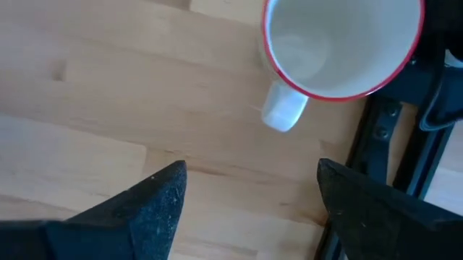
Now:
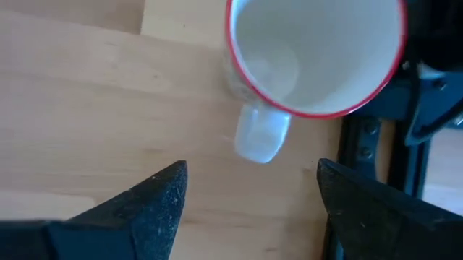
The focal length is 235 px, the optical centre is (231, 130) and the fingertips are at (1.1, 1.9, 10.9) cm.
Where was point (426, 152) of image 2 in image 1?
[445, 138]
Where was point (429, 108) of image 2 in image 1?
[456, 96]
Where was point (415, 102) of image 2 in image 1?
[434, 90]
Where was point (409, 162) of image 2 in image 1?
[425, 145]
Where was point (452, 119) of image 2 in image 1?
out of view
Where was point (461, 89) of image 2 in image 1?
out of view
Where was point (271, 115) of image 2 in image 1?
[292, 95]
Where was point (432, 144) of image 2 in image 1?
[452, 131]
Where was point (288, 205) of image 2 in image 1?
[305, 170]
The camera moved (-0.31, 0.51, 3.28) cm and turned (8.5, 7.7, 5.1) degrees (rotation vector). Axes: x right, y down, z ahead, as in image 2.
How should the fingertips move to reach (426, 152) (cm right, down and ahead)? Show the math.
Match in image 1: (445, 138)
Lens distortion: small
Corrected for the turn = (445, 138) rotated by (-8.5, -7.7, -5.1) degrees = (396, 155)
Shift in x = 396 - 426 = -30 px
Pixels from centre = 396 - 231 = 165 px
Depth = (focal length · move right - pixels from centre · move ahead) / shift = (235 · (-0.31) - 165 · 3.28) / (-30) = (-72.85 - 541.2) / (-30) = -614.05 / (-30) = 20.5 cm
Right of the camera ≈ 17.3 cm
Down from the camera ≈ 2.0 cm
Offset = (right, down, depth) - fingertips = (17.3, 2.0, 20.5) - (1.1, 1.9, 10.9) = (16.2, 0.1, 9.6) cm
Between the fingers? no
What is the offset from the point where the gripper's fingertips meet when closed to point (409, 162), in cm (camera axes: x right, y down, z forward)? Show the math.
Match in image 1: (425, 145)
Lens distortion: small
Corrected for the turn = (425, 145) rotated by (-8.5, -7.7, -5.1) degrees = (381, 163)
Shift in x = 381 - 409 = -28 px
Pixels from centre = 381 - 231 = 150 px
Depth = (focal length · move right - pixels from centre · move ahead) / shift = (235 · (-0.31) - 150 · 3.28) / (-28) = (-72.85 - 492) / (-28) = -564.85 / (-28) = 20.2 cm
Right of the camera ≈ 15.6 cm
Down from the camera ≈ 2.7 cm
Offset = (right, down, depth) - fingertips = (15.6, 2.7, 20.2) - (1.1, 1.9, 10.9) = (14.5, 0.8, 9.3) cm
Between the fingers? no
